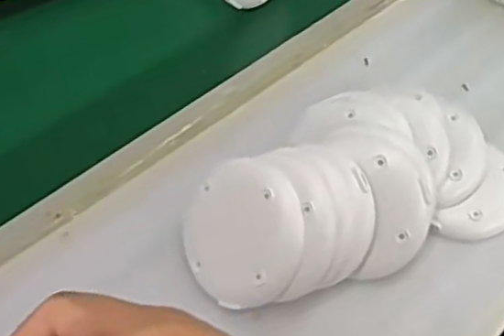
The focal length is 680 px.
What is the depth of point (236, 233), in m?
0.500
